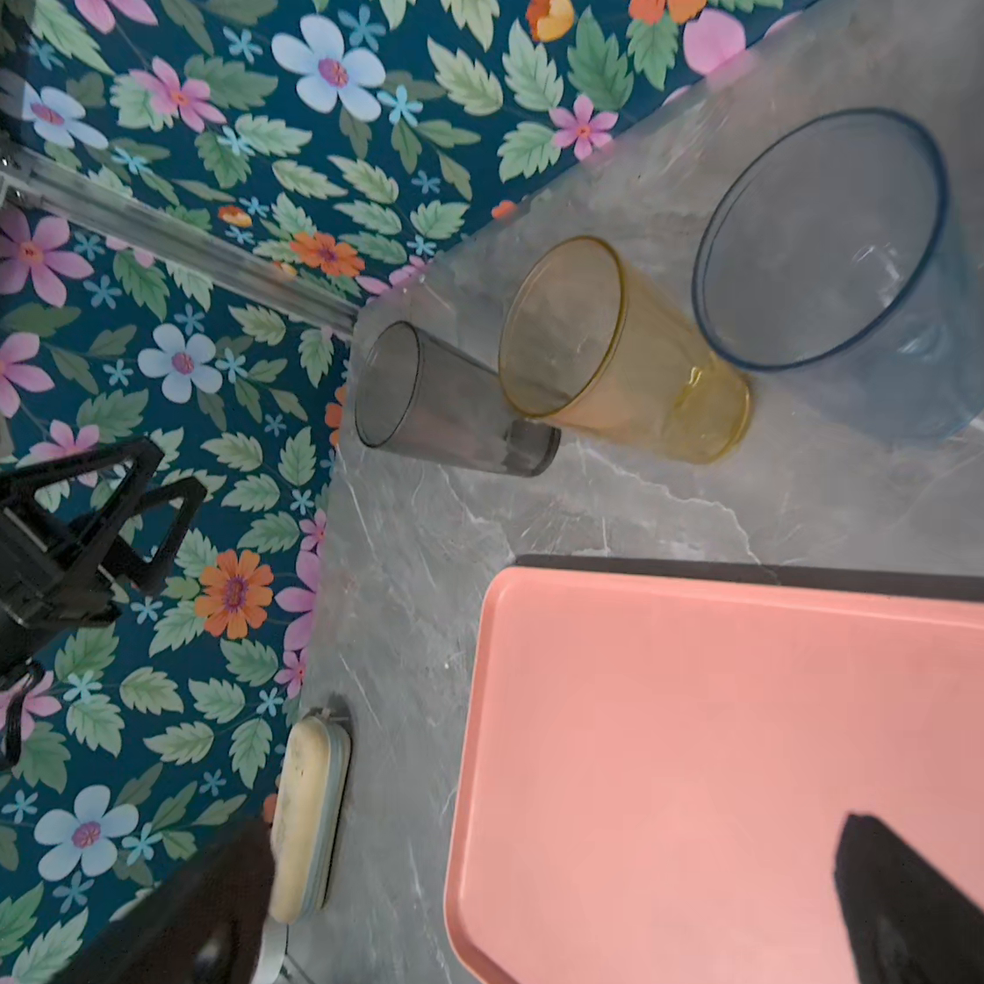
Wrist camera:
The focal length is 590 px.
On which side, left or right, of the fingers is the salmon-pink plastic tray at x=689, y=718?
right
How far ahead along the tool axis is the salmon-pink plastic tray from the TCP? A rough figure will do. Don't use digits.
twenty centimetres
